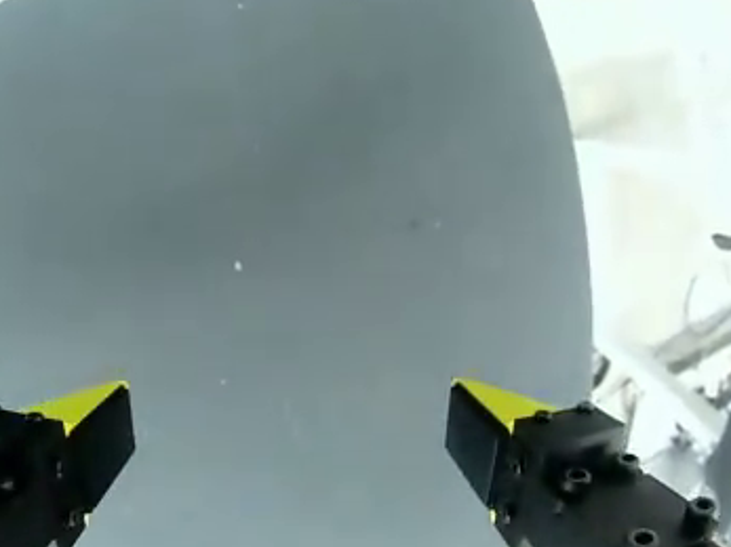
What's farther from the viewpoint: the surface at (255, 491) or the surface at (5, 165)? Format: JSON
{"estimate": "surface at (255, 491)"}
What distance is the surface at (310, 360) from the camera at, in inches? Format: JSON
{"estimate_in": 11.1}
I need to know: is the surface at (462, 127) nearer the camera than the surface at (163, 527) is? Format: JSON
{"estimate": true}
